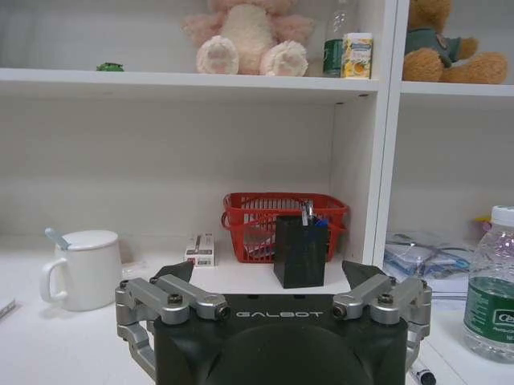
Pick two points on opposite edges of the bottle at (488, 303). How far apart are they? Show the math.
True span ~ 14.1 cm
Endpoints: (488, 230), (488, 353)
Span in pixels = 353 - 230 = 123 px
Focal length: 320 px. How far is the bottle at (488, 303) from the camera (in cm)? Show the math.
Distance = focal length * true span / span in pixels = 320 * 14.1 / 123 = 36.7 cm
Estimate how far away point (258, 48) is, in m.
0.57
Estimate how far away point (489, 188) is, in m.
0.80
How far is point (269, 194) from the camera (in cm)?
76.4
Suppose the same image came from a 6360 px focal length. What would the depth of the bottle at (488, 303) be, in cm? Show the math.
Distance = focal length * true span / span in pixels = 6360 * 14.1 / 123 = 729.1 cm
